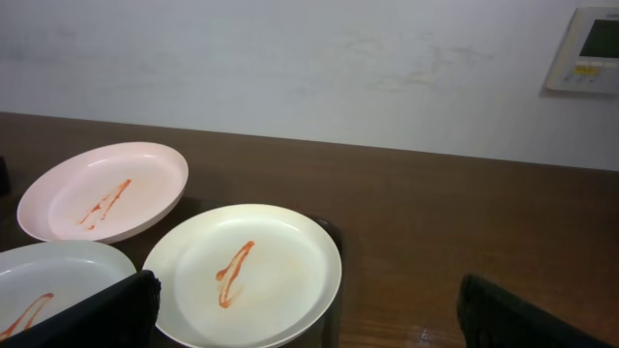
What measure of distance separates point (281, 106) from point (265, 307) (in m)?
0.41

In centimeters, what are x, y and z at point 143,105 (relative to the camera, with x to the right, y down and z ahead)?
(-33.6, -13.8, 64.3)

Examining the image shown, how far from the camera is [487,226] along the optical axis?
0.42m

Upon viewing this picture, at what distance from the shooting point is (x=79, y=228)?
1.158ft

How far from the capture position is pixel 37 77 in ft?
2.10

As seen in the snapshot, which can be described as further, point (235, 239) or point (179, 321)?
point (235, 239)

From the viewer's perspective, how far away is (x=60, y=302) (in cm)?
27.6

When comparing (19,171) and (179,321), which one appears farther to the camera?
(19,171)

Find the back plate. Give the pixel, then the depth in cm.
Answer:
(104,189), 40.6 cm

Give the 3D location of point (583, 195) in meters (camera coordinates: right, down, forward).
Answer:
(0.451, 0.037, 0.505)

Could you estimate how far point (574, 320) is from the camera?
0.29 metres

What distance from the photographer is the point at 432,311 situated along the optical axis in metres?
0.29

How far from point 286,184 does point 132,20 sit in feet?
1.38

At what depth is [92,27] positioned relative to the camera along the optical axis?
0.58 metres

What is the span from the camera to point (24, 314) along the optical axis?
0.869ft

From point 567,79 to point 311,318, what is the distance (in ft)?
1.88

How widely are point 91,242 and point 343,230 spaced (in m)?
0.28

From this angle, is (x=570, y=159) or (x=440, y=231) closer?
(x=440, y=231)
